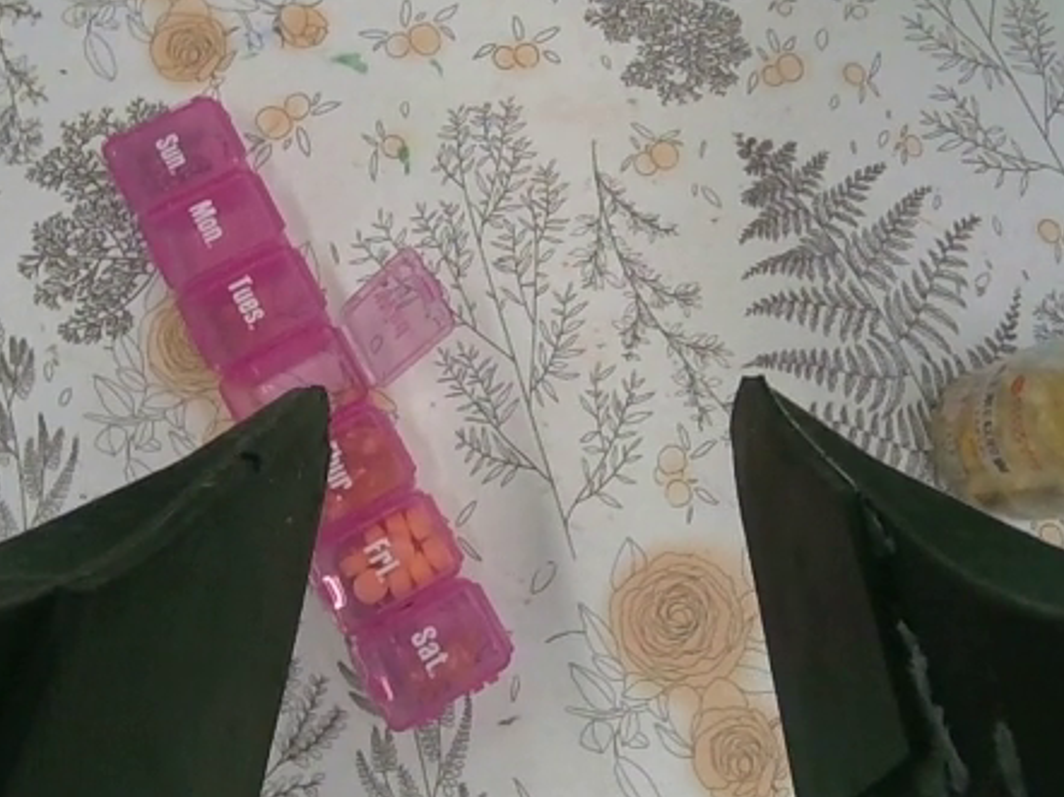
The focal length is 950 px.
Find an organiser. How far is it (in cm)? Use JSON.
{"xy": [429, 644], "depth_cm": 26.0}
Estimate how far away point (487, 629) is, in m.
0.26
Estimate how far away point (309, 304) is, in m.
0.29
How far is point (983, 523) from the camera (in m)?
0.09
